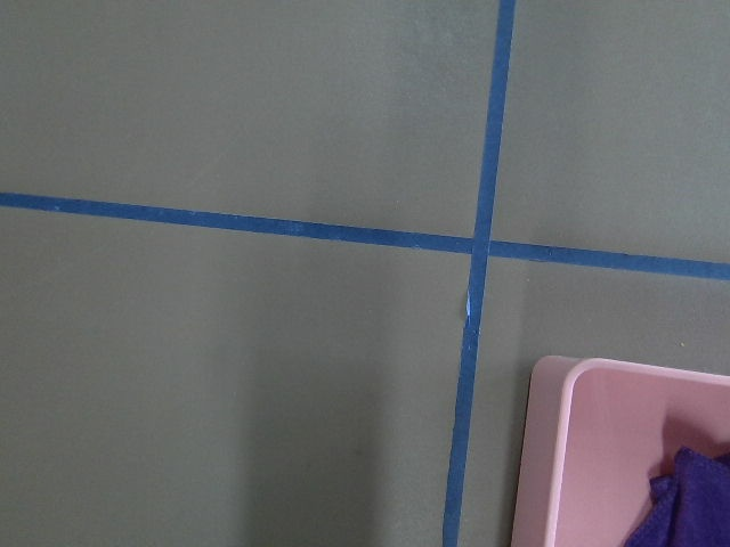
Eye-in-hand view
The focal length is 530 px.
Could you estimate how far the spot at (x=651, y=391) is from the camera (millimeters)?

320

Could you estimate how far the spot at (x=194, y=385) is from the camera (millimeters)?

349

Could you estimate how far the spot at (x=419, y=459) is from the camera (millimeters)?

334

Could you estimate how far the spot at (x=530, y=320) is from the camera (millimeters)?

331

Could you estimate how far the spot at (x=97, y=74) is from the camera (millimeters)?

365

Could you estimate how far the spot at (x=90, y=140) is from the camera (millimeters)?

363

